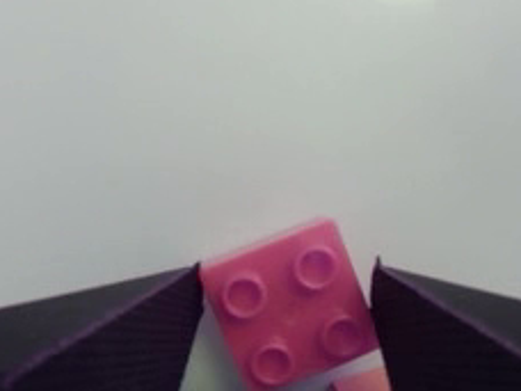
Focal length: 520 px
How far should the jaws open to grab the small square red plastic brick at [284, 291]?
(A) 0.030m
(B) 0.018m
(A) 0.030m
